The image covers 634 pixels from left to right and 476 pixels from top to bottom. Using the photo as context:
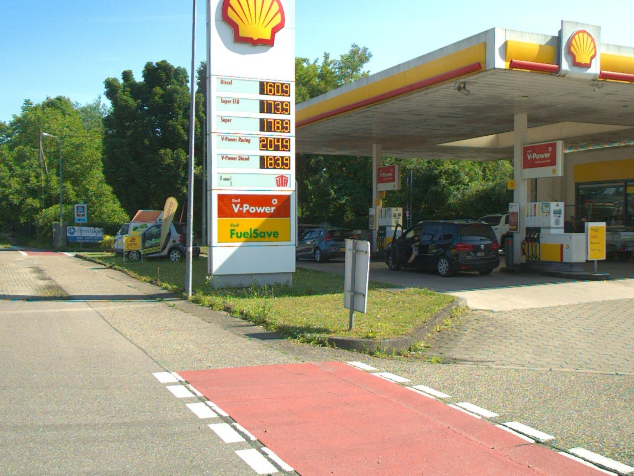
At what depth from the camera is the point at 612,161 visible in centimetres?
3077

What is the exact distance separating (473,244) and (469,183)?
997 inches

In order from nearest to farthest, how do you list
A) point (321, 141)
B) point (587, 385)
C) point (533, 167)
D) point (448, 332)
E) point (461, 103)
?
1. point (587, 385)
2. point (448, 332)
3. point (461, 103)
4. point (533, 167)
5. point (321, 141)

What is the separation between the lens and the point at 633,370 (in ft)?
28.1

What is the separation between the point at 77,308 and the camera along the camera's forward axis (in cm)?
1340

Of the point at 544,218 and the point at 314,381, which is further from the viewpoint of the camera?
the point at 544,218

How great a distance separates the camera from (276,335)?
10184 mm

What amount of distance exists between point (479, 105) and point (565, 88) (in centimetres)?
310

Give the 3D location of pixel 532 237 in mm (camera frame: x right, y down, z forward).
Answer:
(6612, 0, 21167)

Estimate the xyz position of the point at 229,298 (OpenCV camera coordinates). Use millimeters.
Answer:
(-1793, 1178, 14127)

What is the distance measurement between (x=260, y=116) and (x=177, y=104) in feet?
96.2

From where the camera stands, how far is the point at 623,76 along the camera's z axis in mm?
16691

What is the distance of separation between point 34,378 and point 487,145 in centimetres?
2760

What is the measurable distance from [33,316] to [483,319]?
26.2ft

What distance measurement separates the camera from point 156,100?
43653mm

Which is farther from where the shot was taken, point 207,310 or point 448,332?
point 207,310

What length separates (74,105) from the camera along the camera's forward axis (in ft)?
237

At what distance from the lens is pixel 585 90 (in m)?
17.9

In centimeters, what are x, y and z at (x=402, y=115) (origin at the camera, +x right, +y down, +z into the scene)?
(274, -373, 2199)

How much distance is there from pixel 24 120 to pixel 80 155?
10.2 meters

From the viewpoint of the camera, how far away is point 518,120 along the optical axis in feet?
71.7

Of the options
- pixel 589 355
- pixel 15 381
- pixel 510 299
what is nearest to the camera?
pixel 15 381

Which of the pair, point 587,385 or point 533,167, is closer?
point 587,385
